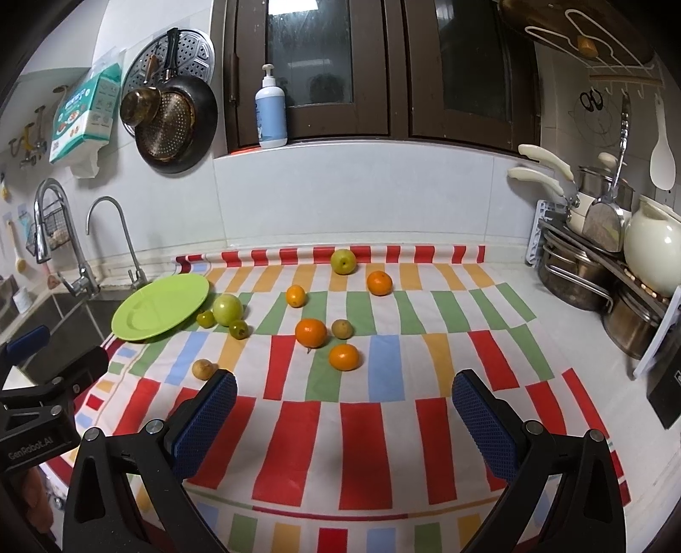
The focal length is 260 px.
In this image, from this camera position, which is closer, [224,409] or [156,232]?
[224,409]

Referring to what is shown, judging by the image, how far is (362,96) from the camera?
44.0cm

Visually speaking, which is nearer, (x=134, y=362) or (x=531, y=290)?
(x=134, y=362)

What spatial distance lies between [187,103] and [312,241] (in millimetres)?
406

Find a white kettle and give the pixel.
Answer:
[651, 251]

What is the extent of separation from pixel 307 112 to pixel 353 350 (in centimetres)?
49.0

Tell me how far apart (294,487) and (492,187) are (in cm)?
60.9

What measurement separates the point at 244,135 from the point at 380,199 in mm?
342

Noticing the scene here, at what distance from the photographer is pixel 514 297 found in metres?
0.390

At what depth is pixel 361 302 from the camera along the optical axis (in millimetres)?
424

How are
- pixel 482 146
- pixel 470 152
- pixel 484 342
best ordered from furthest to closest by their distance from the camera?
pixel 482 146 → pixel 470 152 → pixel 484 342

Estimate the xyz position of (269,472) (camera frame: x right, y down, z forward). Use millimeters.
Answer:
(-67, 162, 191)

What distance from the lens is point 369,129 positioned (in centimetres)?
48.0

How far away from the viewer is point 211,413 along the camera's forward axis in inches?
3.14

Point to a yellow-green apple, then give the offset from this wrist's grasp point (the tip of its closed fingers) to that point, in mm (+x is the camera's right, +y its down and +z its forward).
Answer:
[343,260], offset (-2, -96, 355)

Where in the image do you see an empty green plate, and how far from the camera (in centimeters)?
(161, 306), 42.2 centimeters

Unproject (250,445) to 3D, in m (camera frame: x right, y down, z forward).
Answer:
(-0.091, 0.149, 0.215)

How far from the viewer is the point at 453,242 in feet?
1.744

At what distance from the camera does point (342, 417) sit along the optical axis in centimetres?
24.5

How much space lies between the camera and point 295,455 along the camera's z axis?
0.208 metres
